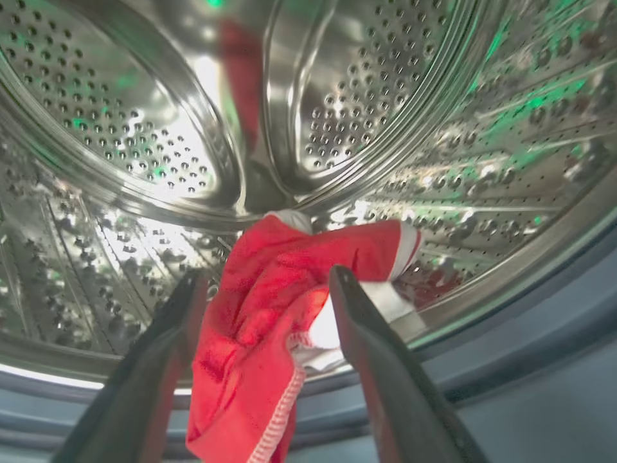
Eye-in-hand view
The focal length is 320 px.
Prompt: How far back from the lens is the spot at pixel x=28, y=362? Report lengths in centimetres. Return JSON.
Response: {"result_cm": 15.7}

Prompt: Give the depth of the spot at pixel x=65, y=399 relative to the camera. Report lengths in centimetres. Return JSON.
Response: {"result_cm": 16.0}

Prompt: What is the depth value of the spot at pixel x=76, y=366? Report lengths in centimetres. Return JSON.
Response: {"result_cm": 16.5}

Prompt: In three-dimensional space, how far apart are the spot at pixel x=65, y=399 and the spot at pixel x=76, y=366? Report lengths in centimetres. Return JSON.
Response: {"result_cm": 1.8}

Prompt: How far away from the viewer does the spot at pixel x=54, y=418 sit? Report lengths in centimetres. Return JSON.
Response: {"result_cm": 15.1}

